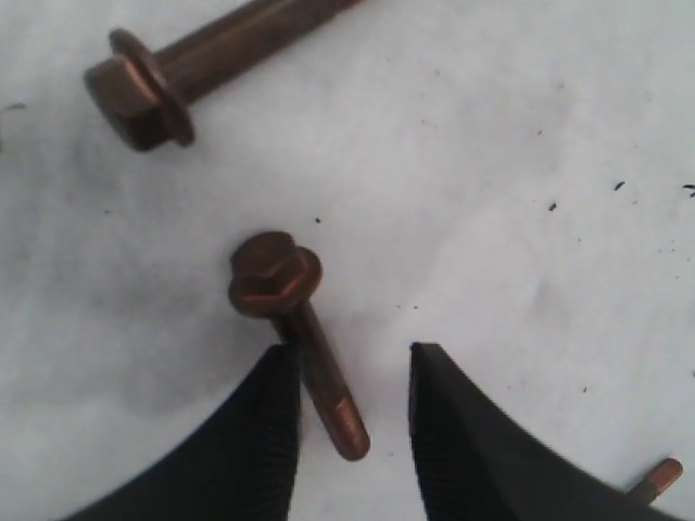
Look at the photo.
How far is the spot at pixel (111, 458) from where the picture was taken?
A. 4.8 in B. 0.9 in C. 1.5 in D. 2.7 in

A. 4.8 in

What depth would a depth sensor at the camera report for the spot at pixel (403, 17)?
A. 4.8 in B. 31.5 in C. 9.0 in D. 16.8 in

A. 4.8 in

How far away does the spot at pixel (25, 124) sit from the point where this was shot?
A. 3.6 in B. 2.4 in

A. 3.6 in

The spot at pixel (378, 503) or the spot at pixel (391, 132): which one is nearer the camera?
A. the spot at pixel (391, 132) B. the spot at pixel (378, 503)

A. the spot at pixel (391, 132)

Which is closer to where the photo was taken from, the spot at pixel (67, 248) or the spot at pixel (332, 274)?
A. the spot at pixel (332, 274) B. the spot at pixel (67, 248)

B. the spot at pixel (67, 248)

